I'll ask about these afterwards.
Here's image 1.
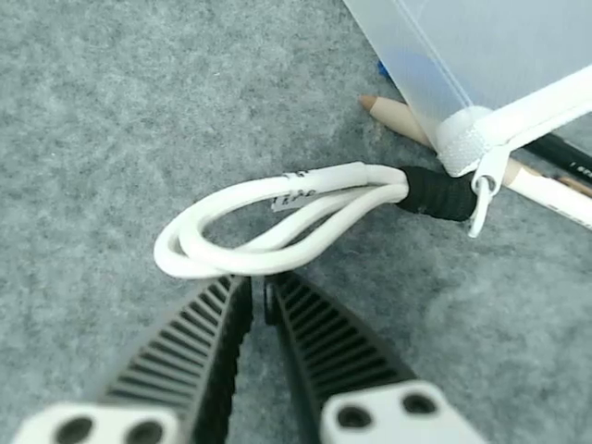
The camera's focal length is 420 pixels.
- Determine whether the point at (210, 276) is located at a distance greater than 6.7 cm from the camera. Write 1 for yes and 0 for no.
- 1
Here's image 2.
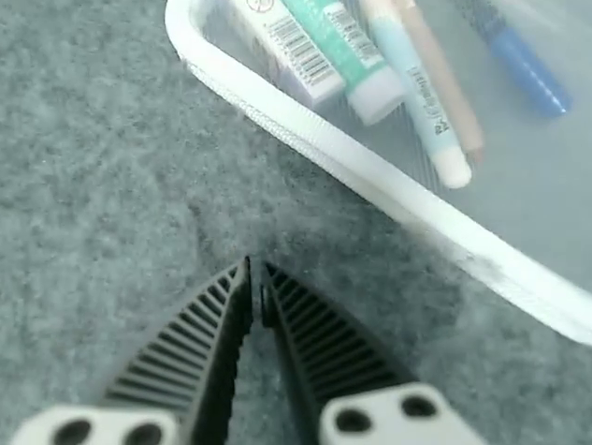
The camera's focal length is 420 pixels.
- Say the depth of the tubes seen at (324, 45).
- 17.2 cm
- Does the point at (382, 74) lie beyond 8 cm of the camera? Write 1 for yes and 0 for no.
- 1
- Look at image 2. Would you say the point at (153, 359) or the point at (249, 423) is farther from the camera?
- the point at (249, 423)
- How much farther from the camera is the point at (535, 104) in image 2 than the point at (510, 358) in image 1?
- 3.3 cm
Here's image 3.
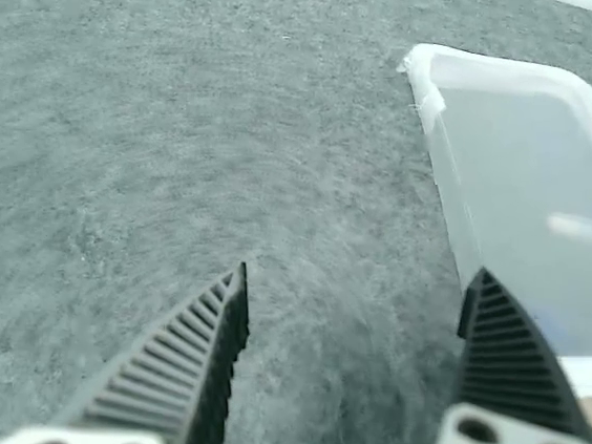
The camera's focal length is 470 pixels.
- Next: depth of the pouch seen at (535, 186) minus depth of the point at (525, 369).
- 15.5 cm
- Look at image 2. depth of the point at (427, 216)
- 15.3 cm
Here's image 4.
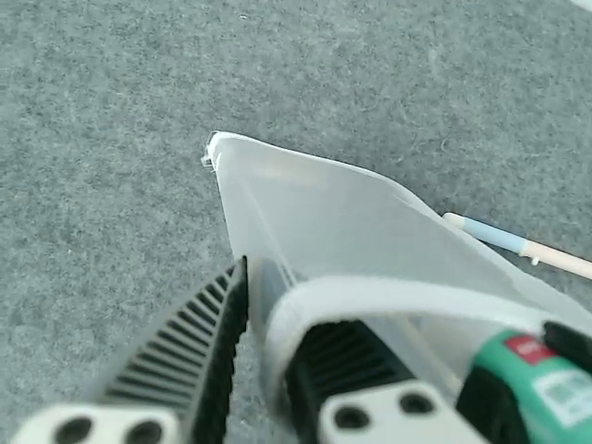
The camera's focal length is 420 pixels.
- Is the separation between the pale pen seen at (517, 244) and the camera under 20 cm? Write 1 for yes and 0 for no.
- 0
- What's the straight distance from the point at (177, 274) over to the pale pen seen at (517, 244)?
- 23.6 cm
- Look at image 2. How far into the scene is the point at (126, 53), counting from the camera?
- 18.3 cm
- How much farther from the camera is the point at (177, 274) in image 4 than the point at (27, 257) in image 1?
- 12.3 cm
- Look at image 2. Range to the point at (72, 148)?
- 17.4 cm
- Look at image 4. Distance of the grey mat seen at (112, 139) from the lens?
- 27.3 cm
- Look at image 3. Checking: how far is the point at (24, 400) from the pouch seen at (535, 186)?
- 25.5 cm
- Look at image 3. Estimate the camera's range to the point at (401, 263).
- 23.6 cm
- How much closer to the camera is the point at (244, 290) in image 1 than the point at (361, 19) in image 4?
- 19.9 cm
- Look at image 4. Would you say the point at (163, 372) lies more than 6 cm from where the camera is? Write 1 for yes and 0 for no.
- 1
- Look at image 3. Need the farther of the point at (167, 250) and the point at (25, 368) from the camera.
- the point at (167, 250)
